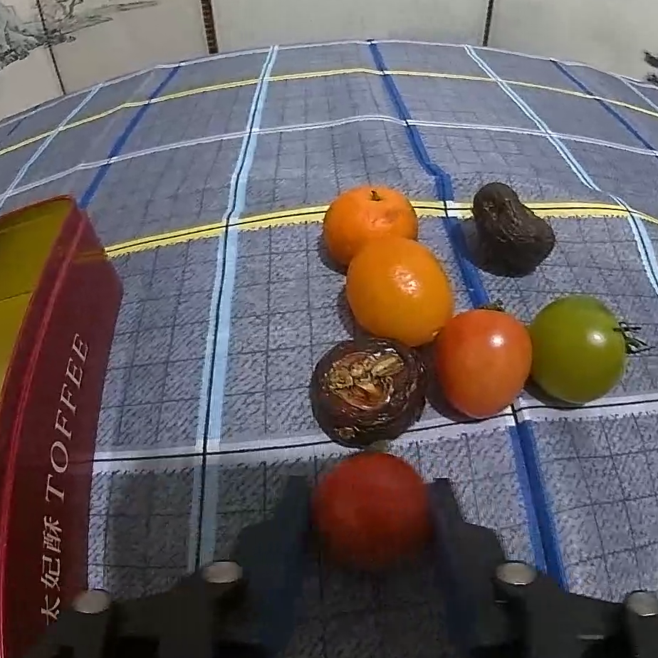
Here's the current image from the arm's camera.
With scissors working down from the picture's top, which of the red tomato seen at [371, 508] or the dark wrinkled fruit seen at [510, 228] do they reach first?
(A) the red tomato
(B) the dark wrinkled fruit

B

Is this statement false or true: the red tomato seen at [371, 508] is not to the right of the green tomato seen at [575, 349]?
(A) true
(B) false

A

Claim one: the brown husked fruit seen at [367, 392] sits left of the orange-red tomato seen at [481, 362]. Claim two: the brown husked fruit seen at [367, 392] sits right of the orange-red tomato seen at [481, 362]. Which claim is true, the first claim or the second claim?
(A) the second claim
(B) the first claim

B

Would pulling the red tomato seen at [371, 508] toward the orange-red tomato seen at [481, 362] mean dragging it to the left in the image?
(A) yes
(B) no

B

